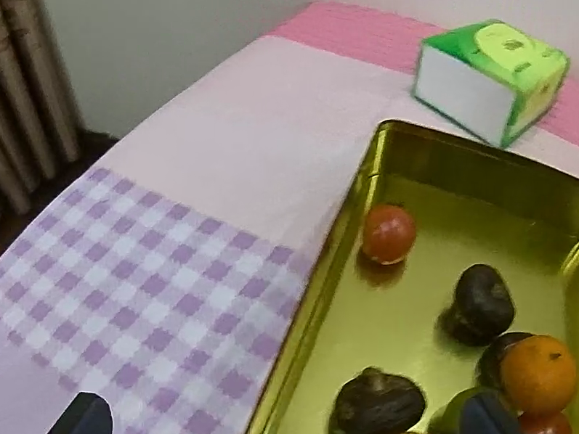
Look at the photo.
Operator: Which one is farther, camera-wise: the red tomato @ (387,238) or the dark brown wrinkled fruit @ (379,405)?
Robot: The red tomato is deeper.
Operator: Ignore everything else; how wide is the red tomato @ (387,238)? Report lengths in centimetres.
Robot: Best guess: 3.0 centimetres.
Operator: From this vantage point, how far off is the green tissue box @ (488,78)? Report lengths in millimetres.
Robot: Its depth is about 294 millimetres.
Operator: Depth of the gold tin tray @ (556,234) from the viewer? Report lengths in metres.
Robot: That's 0.269 metres.
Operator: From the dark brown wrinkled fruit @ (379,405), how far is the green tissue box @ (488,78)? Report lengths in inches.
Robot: About 10.3 inches apart.
